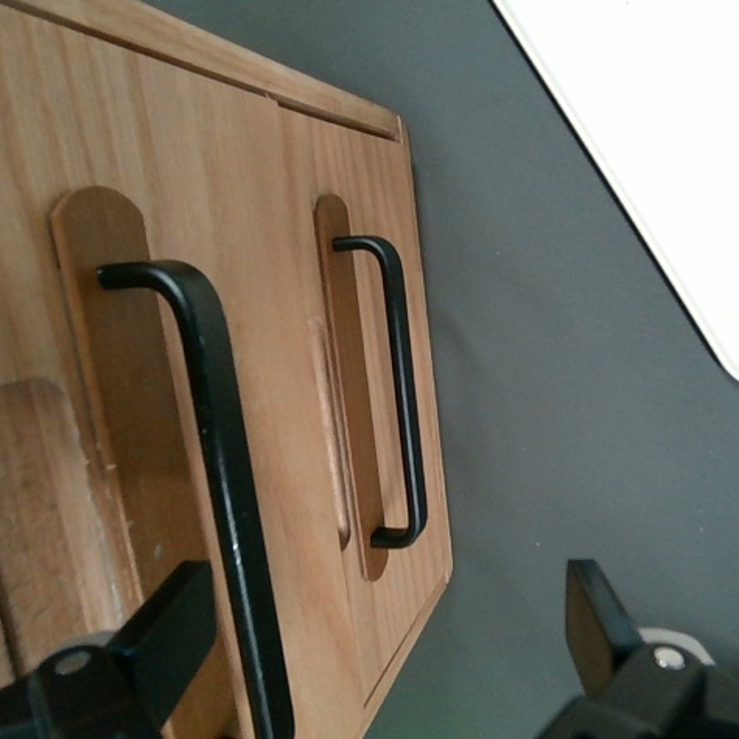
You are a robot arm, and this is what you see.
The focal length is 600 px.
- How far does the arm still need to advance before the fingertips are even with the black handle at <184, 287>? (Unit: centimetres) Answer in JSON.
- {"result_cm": 1.5}
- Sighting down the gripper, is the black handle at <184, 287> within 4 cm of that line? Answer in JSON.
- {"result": false}
